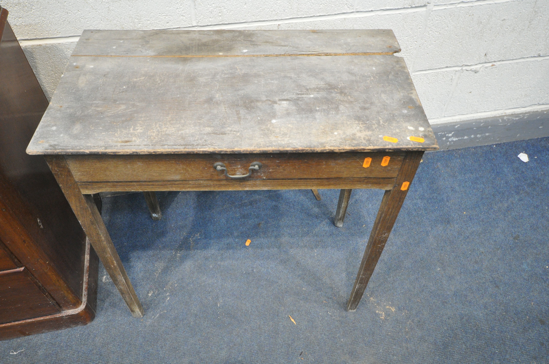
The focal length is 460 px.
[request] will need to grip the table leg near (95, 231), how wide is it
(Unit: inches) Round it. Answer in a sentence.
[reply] A gripper closing on the table leg near (95, 231) needs an opening of about 2 inches.
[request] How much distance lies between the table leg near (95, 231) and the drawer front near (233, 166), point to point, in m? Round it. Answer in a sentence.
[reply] distance from the table leg near (95, 231) to the drawer front near (233, 166) is roughly 0.39 metres
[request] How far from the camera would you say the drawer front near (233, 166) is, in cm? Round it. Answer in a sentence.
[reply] The z-distance from the camera to the drawer front near (233, 166) is 97 centimetres.
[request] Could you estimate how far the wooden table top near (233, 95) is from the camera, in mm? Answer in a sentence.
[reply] The estimated depth of the wooden table top near (233, 95) from the camera is 1037 millimetres.
